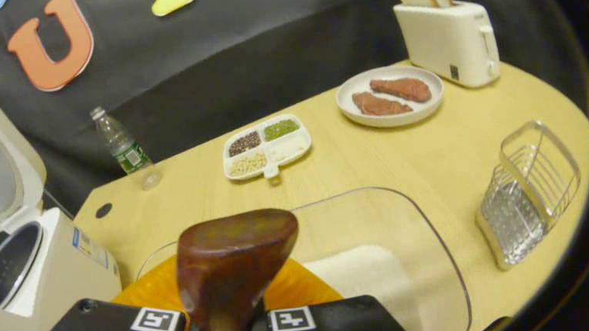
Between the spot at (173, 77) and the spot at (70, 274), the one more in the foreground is the spot at (70, 274).
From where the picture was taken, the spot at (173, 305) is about 8cm away.
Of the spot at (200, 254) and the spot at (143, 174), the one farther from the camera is the spot at (143, 174).
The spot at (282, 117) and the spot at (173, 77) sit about 29cm from each other.
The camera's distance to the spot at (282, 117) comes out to 51cm.
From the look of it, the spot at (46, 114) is 40cm from the camera.
